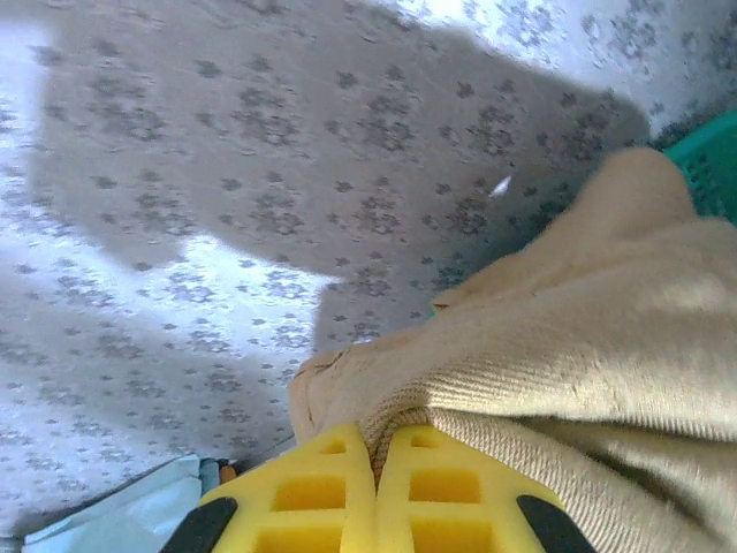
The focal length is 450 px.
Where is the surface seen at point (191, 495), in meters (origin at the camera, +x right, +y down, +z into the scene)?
(-0.247, 0.303, 0.618)

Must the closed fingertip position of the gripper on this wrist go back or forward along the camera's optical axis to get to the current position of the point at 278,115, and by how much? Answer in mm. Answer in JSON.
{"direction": "forward", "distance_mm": 212}

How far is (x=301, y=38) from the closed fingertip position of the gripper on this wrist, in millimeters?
258

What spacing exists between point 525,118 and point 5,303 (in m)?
0.459

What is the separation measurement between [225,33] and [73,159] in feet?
0.449

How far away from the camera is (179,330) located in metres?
0.450

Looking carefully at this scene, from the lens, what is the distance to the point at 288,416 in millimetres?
631

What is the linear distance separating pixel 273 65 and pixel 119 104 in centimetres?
10.0

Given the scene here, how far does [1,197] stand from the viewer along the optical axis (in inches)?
12.21

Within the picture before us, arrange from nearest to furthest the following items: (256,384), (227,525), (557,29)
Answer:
(227,525)
(557,29)
(256,384)

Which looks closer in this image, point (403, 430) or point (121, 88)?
point (403, 430)

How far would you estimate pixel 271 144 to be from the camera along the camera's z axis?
0.321 metres

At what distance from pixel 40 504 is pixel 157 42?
753 mm

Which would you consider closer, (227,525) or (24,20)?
(227,525)

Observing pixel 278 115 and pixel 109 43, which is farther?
pixel 278 115

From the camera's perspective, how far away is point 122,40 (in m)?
0.255

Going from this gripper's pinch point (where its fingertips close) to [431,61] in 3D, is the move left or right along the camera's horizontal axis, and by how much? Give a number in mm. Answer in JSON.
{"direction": "right", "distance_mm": 40}

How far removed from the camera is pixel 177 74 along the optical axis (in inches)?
10.77

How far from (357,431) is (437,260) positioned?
0.371 meters

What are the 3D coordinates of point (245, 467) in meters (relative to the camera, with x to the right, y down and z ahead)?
(-0.194, 0.297, 0.698)

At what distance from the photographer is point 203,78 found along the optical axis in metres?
0.279

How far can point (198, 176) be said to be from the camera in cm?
32.8

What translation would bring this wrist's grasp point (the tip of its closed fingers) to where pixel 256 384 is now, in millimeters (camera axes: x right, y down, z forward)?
(-141, 97, 460)

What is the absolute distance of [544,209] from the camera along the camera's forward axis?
422mm

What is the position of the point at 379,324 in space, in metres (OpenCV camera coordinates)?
(0.011, 0.053, 0.509)

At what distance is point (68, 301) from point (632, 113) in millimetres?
505

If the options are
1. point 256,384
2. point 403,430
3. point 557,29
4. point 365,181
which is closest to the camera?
point 403,430
